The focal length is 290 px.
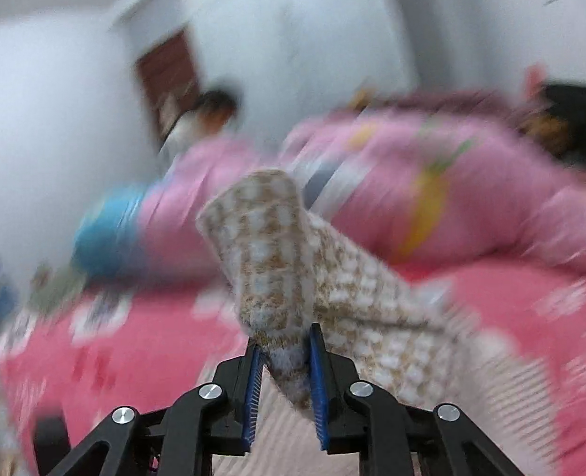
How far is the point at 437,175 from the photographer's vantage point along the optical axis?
1.533 feet

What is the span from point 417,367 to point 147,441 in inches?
6.54

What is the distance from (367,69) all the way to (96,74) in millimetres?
2427

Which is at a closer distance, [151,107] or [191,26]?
[191,26]

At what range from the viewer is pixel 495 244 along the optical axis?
477mm

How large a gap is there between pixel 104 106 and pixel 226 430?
303.3 cm

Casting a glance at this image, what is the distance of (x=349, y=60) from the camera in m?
1.740

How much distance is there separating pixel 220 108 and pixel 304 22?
1.243m

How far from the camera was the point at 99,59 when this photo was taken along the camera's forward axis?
1.987m

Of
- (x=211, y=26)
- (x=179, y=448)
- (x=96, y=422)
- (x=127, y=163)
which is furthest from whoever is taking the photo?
(x=127, y=163)

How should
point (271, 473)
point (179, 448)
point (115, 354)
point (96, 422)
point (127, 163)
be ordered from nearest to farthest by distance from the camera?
point (179, 448)
point (271, 473)
point (96, 422)
point (115, 354)
point (127, 163)

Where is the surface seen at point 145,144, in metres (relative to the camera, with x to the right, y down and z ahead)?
(-1.487, -0.989, 2.590)

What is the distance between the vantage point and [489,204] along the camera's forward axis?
439 millimetres

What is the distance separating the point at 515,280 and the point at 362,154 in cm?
37.2

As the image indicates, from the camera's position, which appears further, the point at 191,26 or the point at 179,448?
the point at 191,26

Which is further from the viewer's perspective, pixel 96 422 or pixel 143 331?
pixel 143 331

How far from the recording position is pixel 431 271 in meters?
0.493

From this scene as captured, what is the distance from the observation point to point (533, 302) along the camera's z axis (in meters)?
0.343

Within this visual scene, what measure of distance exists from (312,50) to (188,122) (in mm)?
1244

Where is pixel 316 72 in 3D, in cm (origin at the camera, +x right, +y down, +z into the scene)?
(17.4, -121.0, 187.7)

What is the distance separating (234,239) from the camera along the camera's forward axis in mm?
117

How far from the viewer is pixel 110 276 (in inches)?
30.42

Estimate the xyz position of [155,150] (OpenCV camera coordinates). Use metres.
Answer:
(-1.422, -0.943, 2.718)
